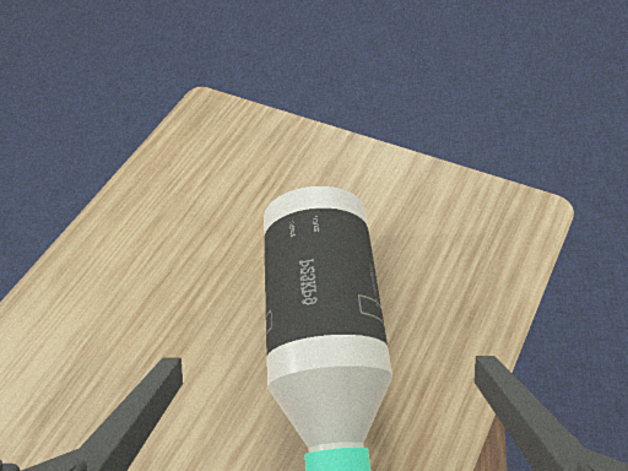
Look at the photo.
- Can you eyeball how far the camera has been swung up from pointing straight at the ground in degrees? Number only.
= 32
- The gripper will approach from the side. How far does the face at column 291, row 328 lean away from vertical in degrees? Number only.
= 67
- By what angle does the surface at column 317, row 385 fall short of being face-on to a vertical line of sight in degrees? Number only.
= 33
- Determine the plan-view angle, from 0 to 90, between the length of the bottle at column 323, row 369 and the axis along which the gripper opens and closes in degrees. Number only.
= 85
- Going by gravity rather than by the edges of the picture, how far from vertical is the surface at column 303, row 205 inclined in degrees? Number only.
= 88
